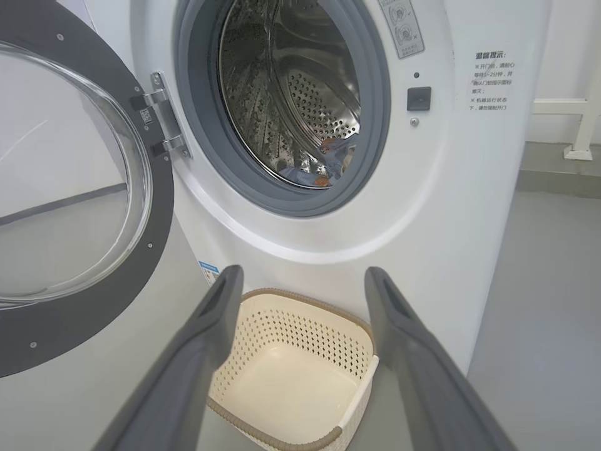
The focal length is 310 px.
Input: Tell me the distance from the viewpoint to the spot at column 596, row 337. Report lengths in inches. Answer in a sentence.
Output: The range from the camera to the spot at column 596, row 337 is 20.1 in.
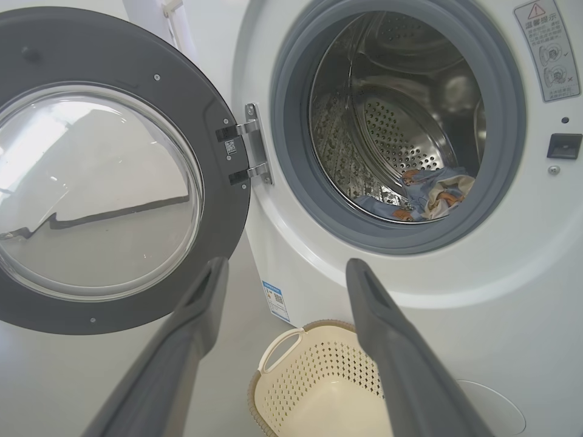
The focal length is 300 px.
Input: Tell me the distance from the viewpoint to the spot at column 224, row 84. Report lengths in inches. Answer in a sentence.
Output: The range from the camera to the spot at column 224, row 84 is 18.0 in.
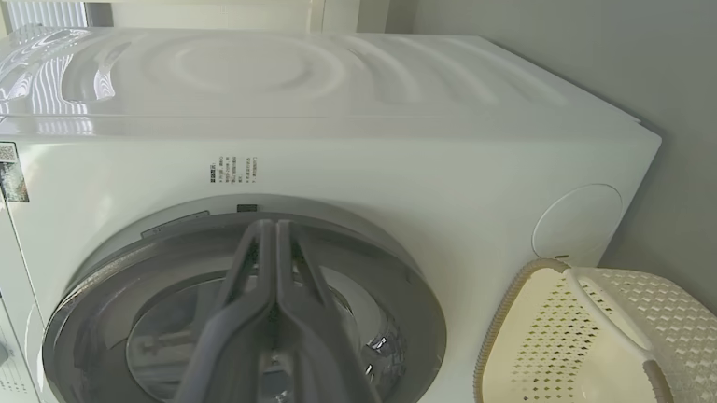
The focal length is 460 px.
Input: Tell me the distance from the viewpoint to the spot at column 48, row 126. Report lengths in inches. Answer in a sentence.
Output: The range from the camera to the spot at column 48, row 126 is 14.3 in.
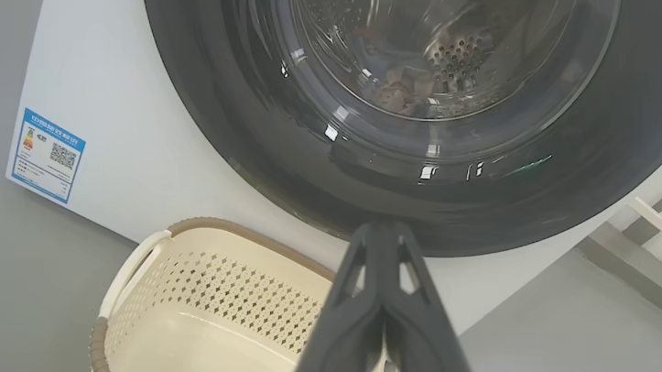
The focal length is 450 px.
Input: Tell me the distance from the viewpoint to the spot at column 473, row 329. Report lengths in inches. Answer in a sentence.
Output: The range from the camera to the spot at column 473, row 329 is 31.8 in.
